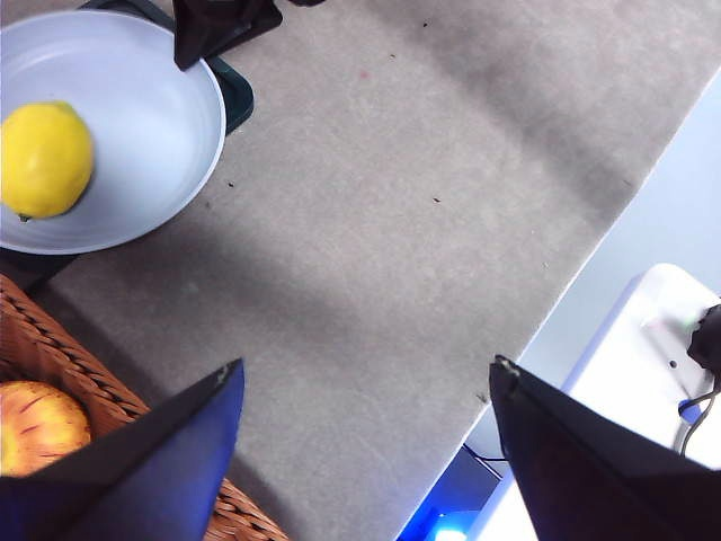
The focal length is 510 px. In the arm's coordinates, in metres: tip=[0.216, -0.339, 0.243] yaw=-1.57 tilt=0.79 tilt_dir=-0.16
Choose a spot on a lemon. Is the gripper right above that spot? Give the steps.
Lemon: pixel (44, 158)
Where the gripper would land: (316, 452)
Gap right in the picture ≈ -0.184 m
Gap up in the picture ≈ 0.172 m
Picture right, in the arm's axes = (cos(yaw), sin(yaw)) = (cos(-1.57), sin(-1.57)) = (0.001, -1.000)
Picture up, in the arm's axes = (-sin(yaw), cos(yaw)) = (1.000, 0.001)
Move = gap right × picture right + gap up × picture up = -0.184 × (0.001, -1.000) + 0.172 × (1.000, 0.001) = (0.172, 0.184) m
Target = tip + move = (0.216, -0.339) + (0.172, 0.184) = (0.388, -0.155) m
Distance to move = √(0.172² + 0.184²) = 0.252 m
Lined up (within 0.02 m)? 0.252 ≥ 0.02, so no
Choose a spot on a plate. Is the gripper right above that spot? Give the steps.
Plate: pixel (136, 135)
Where the gripper would land: (316, 452)
Gap right in the picture ≈ -0.148 m
Gap up in the picture ≈ 0.230 m
Picture right, in the arm's axes = (cos(yaw), sin(yaw)) = (cos(-1.57), sin(-1.57)) = (0.001, -1.000)
Picture up, in the arm's axes = (-sin(yaw), cos(yaw)) = (1.000, 0.001)
Move = gap right × picture right + gap up × picture up = -0.148 × (0.001, -1.000) + 0.230 × (1.000, 0.001) = (0.230, 0.148) m
Target = tip + move = (0.216, -0.339) + (0.230, 0.148) = (0.446, -0.191) m
Distance to move = √(0.230² + 0.148²) = 0.274 m
Lined up (within 0.02 m)? 0.274 ≥ 0.02, so no
